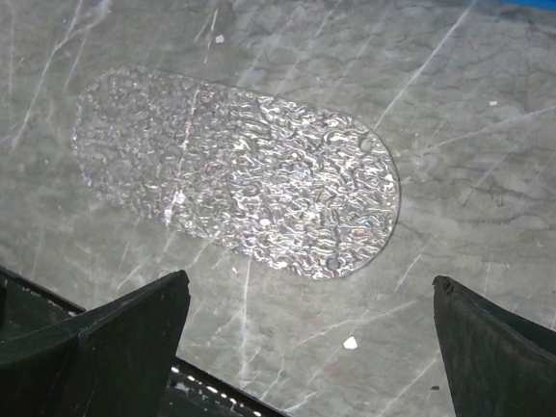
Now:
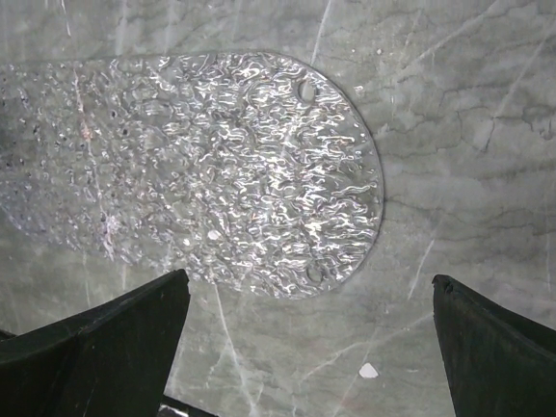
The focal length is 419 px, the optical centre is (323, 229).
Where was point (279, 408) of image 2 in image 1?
[268, 369]
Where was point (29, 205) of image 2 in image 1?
[106, 168]
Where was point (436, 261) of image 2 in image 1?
[419, 268]
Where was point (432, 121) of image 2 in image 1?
[437, 181]
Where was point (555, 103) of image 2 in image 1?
[506, 187]
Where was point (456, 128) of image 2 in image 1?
[450, 188]
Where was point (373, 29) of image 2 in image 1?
[416, 121]
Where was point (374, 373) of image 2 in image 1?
[354, 345]
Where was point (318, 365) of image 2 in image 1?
[313, 334]
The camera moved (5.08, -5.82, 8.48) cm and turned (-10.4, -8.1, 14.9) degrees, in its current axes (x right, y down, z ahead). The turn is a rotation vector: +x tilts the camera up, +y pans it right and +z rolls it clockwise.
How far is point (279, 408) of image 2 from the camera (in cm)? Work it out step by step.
In image 1: (268, 369)
Lens distortion: small
Corrected for the turn = (268, 369) rotated by (10.4, 8.1, -14.9) degrees = (355, 290)
Parallax in y = 290 - 408 = -118 px
Pixels from centre = 290 - 229 = 61 px
Depth = (focal length · move down - pixels from centre · move ahead) / parallax = (419 · (-5.82) - 61 · 8.48) / (-118) = (-2438.58 - 517.28) / (-118) = -2955.86 / (-118) = 25.0 cm
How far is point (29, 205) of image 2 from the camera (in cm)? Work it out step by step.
In image 1: (106, 168)
Lens distortion: small
Corrected for the turn = (106, 168) rotated by (10.4, 8.1, -14.9) degrees = (153, 144)
Parallax in x = 153 - 29 = 124 px
Pixels from centre = 153 - 323 = -170 px
Depth = (focal length · move right - pixels from centre · move ahead) / parallax = (419 · 5.08 - (-170) · 8.48) / 124 = (2128.52 - (-1441.6)) / 124 = 3570.12 / 124 = 28.8 cm
